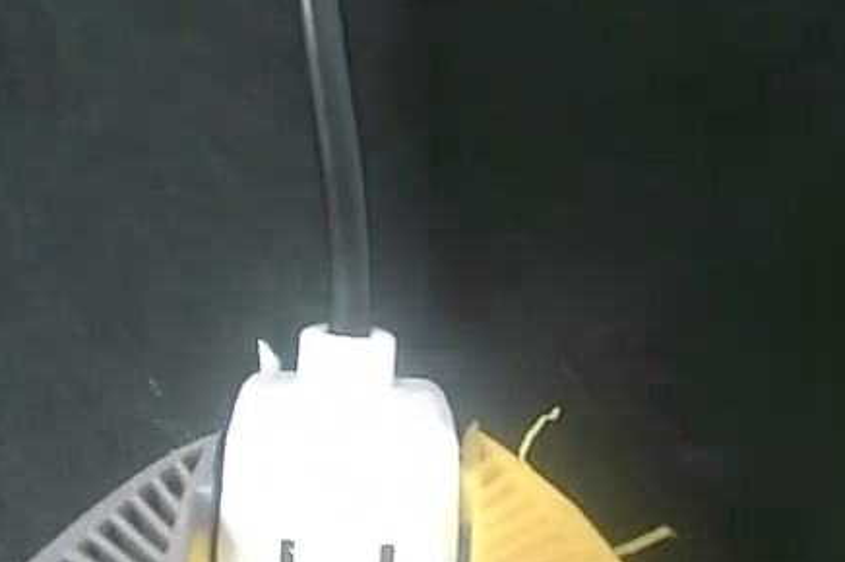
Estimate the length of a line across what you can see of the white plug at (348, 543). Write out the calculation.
Real size: about 3.2 cm
Opposite edges: (217, 537), (456, 549)
Size in pixels = sqrt((456 - 217)^2 + (549 - 537)^2) = 239 px
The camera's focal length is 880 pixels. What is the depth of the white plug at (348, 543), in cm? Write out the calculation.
Distance = focal length * real size / size in pixels = 880 * 3.2 / 239 = 11.8 cm
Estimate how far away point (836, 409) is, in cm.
18.7
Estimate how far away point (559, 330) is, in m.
0.172
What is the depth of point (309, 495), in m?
0.116
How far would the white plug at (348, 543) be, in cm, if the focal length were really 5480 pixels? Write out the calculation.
Distance = focal length * real size / size in pixels = 5480 * 3.2 / 239 = 73.4 cm
